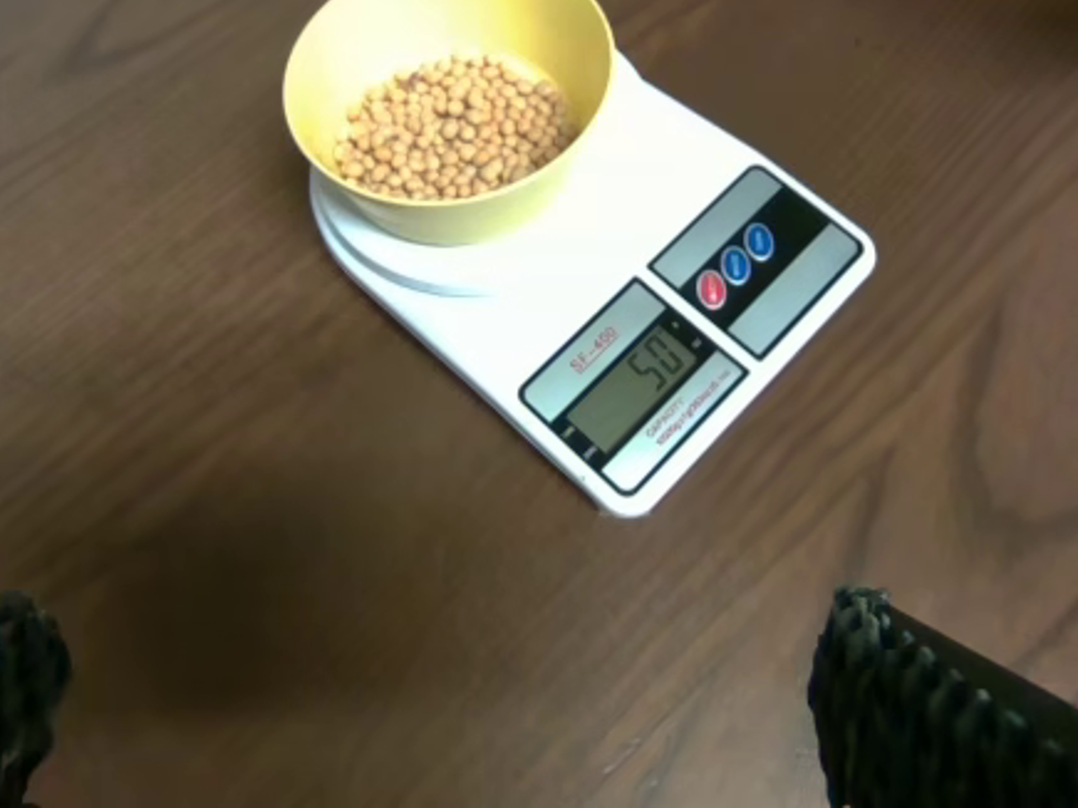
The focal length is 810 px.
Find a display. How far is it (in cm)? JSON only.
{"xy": [655, 365], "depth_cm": 29.6}
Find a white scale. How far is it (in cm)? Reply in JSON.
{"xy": [618, 320], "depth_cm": 30.3}
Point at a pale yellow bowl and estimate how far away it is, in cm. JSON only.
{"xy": [452, 1], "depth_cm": 32.2}
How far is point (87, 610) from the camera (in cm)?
29.8
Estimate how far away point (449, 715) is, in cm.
26.8
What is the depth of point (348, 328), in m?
0.339
